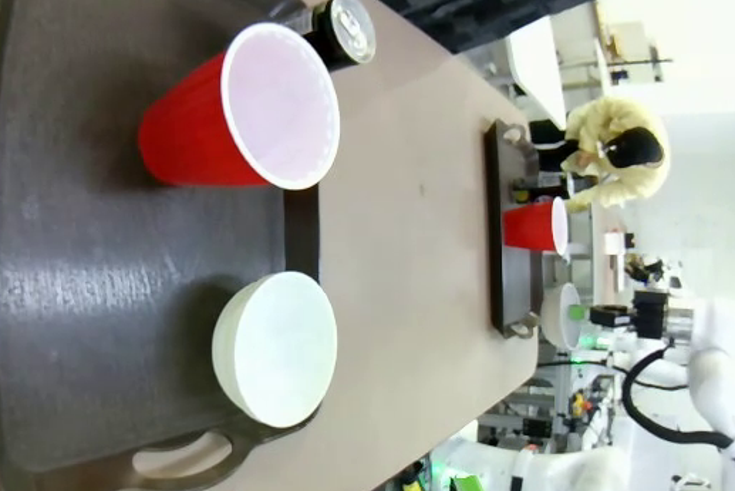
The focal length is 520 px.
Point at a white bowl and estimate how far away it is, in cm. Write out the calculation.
Position in the image: (276, 349)
Edge pixels: (274, 273), (274, 427)
Size in the image = 427 - 273 = 154 px
Physical size ~ 11.2 cm
Depth = focal length * physical size / size in the image = 520 * 11.2 / 154 = 37.8 cm
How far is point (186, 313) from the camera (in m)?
0.391
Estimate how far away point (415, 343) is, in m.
0.668
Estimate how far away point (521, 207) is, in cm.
91.8
